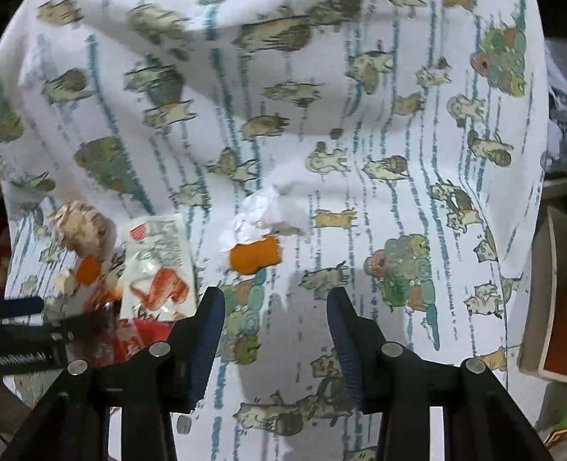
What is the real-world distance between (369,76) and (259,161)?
125 mm

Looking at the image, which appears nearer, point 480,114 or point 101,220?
point 480,114

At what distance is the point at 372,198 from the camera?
278 millimetres

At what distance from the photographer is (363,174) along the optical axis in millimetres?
280

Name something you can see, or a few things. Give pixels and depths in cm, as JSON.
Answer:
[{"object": "cloth", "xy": [300, 91], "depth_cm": 19.8}]

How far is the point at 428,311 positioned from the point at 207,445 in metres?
0.214

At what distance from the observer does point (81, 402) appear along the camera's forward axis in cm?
5.1

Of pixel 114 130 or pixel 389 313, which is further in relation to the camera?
pixel 389 313

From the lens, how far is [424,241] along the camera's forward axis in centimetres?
25.5

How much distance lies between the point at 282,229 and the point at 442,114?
0.208 m

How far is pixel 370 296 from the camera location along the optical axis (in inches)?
9.27

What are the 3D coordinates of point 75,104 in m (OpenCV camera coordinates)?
(-0.161, -0.096, 0.165)

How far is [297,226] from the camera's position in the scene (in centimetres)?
27.8

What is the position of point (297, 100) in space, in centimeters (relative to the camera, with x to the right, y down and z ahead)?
(1.1, -10.1, 20.8)

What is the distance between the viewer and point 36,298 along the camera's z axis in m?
0.193

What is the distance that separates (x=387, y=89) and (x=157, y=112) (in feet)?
0.632

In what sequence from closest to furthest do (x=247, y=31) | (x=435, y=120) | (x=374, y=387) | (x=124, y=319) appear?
1. (x=374, y=387)
2. (x=247, y=31)
3. (x=124, y=319)
4. (x=435, y=120)

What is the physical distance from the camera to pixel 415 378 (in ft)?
0.214
